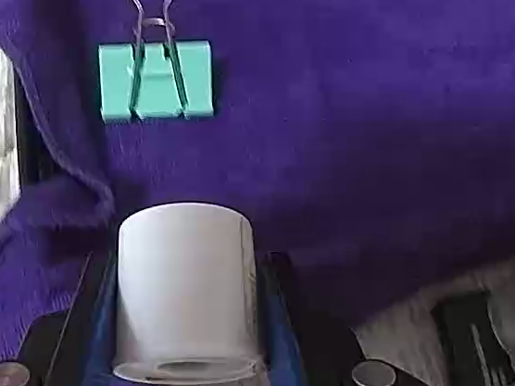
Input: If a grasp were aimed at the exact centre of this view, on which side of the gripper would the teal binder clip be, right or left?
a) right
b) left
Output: b
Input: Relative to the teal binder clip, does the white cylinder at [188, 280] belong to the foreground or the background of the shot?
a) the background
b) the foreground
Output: b
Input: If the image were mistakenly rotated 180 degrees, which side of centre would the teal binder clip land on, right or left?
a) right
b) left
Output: a
